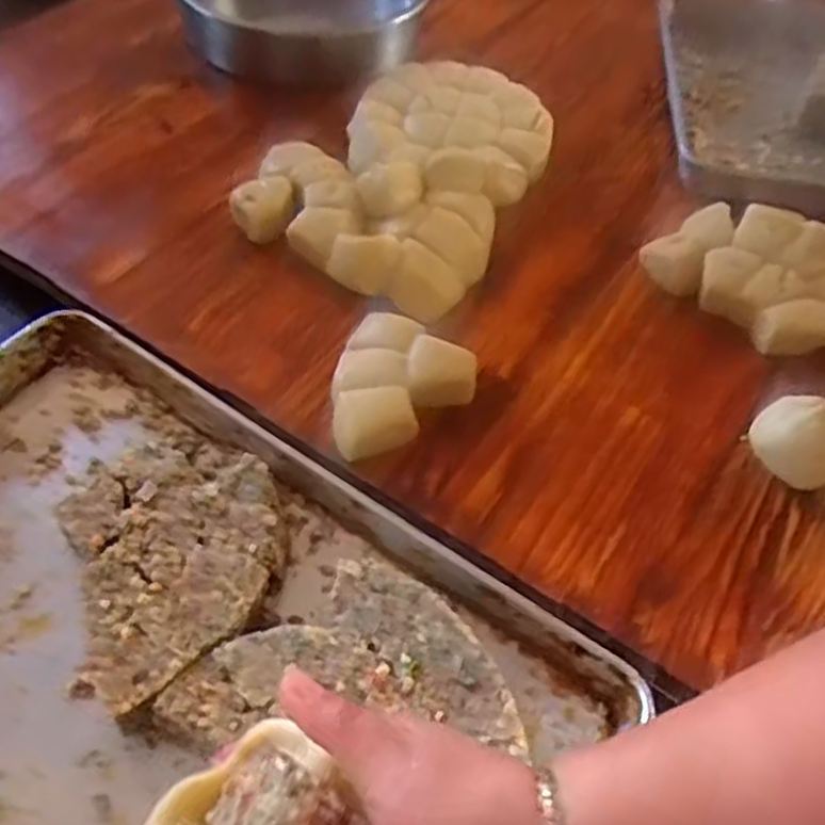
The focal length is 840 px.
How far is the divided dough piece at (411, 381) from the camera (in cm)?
70.3
